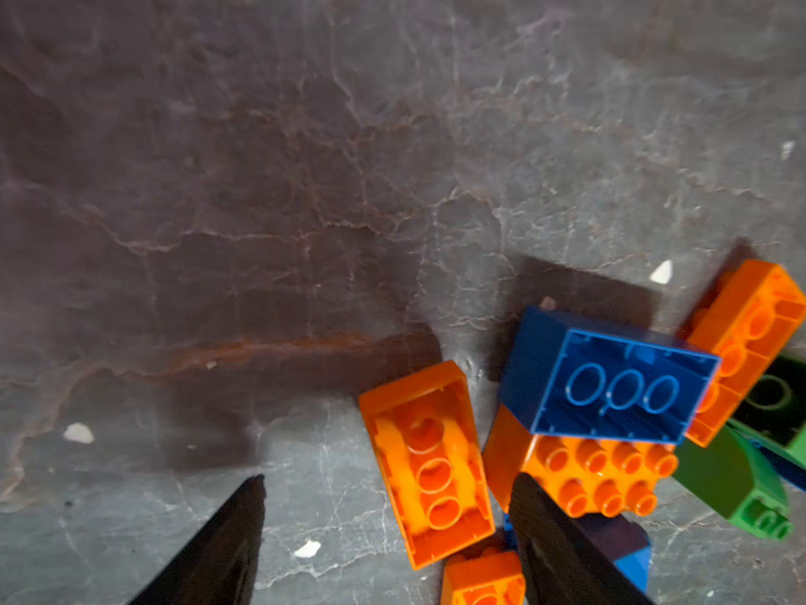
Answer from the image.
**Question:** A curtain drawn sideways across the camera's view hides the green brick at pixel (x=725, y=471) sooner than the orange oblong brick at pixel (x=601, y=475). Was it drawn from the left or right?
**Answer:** right

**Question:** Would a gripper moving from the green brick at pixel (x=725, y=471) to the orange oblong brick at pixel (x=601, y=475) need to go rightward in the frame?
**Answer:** no

